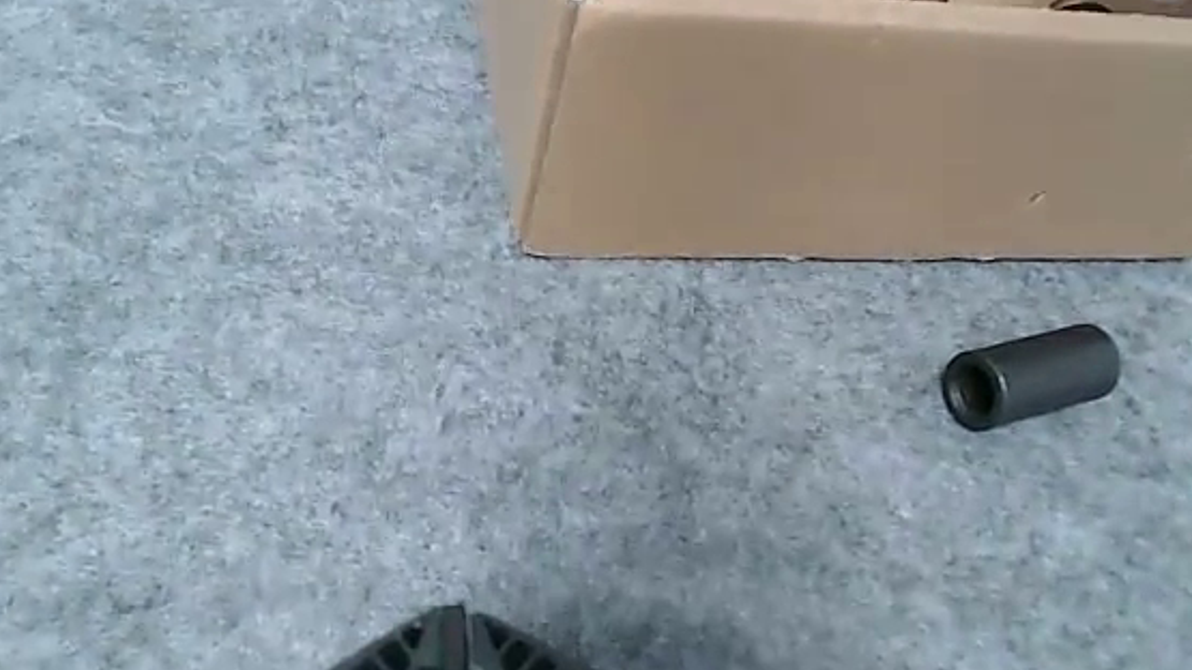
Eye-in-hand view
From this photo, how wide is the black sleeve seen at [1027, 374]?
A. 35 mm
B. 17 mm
B. 17 mm
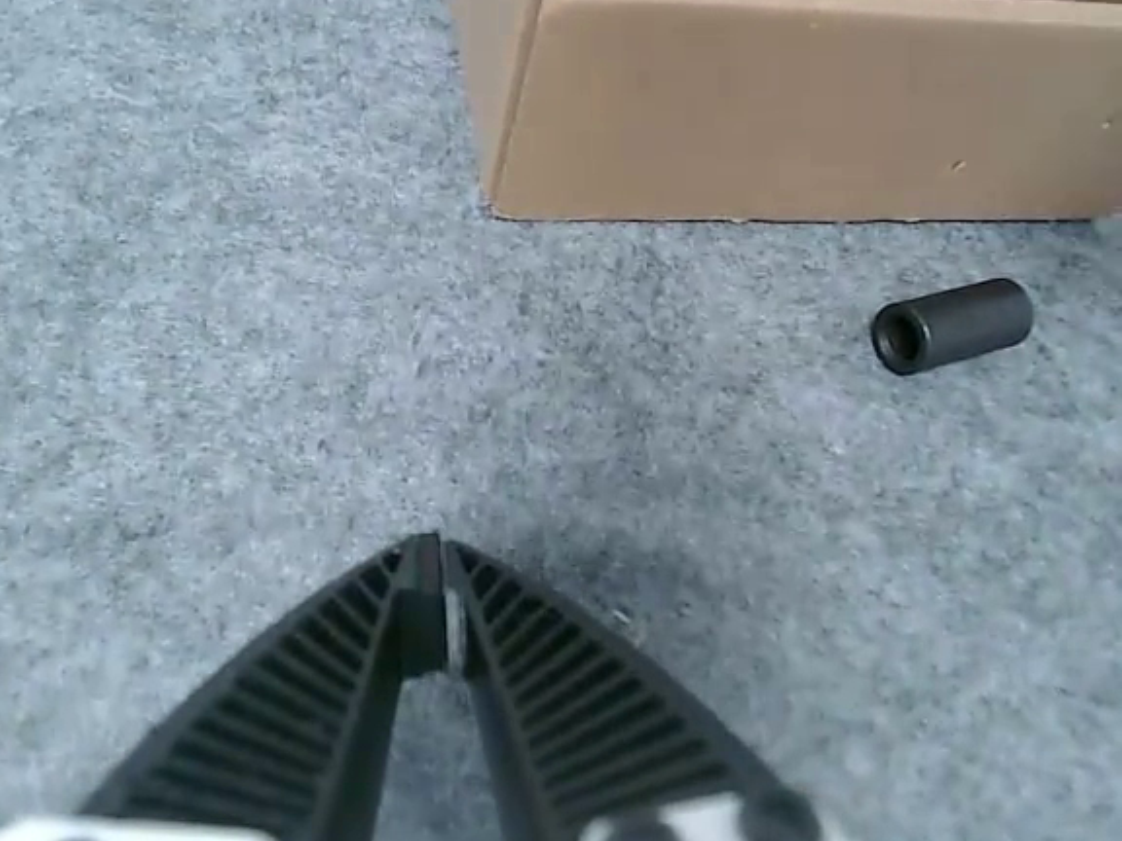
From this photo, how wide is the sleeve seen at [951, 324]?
18 mm
